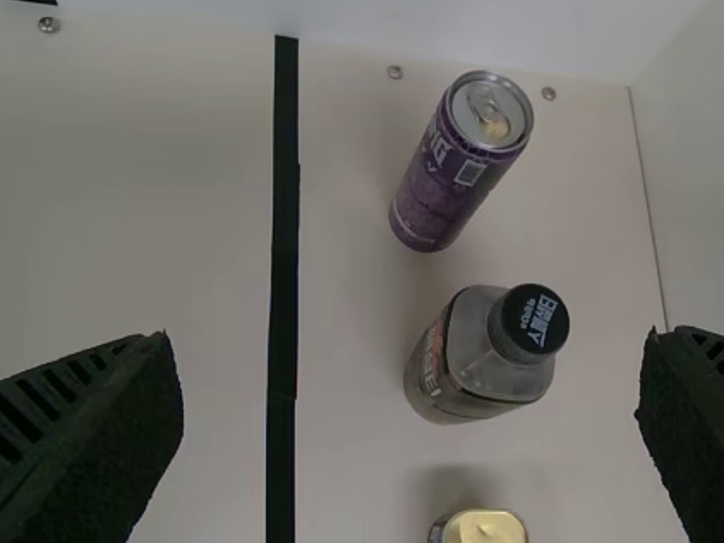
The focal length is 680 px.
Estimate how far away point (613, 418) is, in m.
0.53
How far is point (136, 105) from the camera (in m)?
0.49
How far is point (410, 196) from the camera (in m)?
0.46
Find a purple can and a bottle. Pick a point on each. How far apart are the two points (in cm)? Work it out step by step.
Purple can: at (482, 121), depth ≈ 39.0 cm
Bottle: at (482, 361), depth ≈ 36.1 cm
Difference in the image plane ≈ 13.6 cm
Depth difference = 39.0 − 36.1 = 2.9 cm
Distance = √(difference in the image plane² + depth difference²) = √(13.6² + 2.9²) = 13.9 cm
